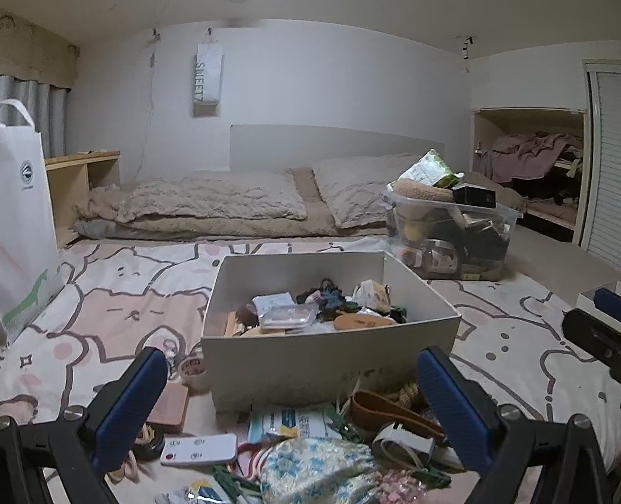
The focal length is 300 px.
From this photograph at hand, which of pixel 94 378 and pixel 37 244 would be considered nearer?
pixel 94 378

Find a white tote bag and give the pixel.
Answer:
(1, 232)

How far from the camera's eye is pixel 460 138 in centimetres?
153.4

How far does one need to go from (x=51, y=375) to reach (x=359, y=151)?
58.14 inches

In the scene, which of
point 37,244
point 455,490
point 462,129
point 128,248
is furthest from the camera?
point 462,129

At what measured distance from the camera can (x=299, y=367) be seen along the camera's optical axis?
30.5cm

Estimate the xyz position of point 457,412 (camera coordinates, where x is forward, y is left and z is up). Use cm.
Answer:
(7.5, -4.7, -4.9)

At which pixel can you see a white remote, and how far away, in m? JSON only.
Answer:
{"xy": [198, 449], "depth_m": 0.240}

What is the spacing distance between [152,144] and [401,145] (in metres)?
1.263

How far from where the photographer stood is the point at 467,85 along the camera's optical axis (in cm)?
142.4

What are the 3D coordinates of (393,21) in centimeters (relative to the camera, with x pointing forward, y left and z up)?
(109.4, -42.7, 113.0)

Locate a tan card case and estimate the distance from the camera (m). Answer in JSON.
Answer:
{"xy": [168, 410], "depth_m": 0.288}

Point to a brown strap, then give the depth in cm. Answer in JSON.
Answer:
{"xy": [394, 412], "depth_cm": 26.1}

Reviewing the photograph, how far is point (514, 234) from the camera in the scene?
3.650ft

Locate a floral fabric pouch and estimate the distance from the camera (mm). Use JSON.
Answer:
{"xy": [316, 475], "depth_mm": 204}

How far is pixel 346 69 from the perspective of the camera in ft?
4.207

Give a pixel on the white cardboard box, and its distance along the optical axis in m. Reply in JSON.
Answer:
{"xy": [331, 368], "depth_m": 0.313}

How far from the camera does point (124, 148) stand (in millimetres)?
1184

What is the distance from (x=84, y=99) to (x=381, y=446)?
1.731m

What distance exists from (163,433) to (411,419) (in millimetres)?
270

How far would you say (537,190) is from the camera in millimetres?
1213

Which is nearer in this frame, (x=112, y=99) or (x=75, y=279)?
(x=75, y=279)

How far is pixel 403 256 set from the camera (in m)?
0.741
